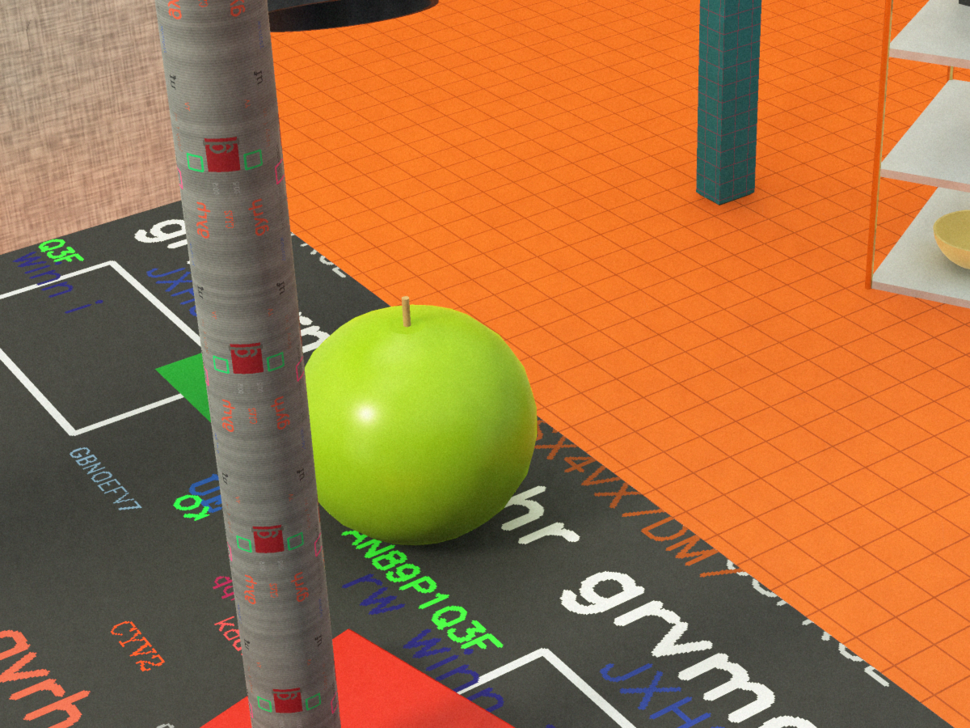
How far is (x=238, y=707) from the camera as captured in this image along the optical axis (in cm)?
56.5

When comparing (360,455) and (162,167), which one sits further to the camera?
(162,167)

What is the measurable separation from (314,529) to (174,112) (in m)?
0.12

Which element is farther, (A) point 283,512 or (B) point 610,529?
(B) point 610,529

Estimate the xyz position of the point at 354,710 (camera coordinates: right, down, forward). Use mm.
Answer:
(-38, 102, 562)

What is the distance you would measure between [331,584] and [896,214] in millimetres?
1846

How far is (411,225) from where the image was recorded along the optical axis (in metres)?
2.40

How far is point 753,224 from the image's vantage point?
237.0cm

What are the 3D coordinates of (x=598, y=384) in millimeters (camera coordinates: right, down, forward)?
(122, 22, 2061)

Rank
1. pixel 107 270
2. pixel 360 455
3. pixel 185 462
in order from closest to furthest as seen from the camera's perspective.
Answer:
pixel 360 455, pixel 185 462, pixel 107 270

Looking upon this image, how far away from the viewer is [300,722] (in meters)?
0.50

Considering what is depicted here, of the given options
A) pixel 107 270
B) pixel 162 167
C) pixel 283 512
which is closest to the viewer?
pixel 283 512

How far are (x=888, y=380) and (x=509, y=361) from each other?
147.2 centimetres

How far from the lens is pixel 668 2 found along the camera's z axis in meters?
3.05

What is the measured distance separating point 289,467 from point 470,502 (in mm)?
168

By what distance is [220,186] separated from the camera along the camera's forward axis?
0.42 metres

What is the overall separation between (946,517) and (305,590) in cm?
143.5

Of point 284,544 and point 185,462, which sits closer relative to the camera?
point 284,544

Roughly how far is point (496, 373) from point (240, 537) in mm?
171

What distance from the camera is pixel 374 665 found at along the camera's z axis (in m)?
0.58

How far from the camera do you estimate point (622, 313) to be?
2.19m

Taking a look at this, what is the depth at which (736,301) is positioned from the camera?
2.21 metres

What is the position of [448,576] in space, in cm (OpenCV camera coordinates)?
(-1.2, 7.1, 64.0)
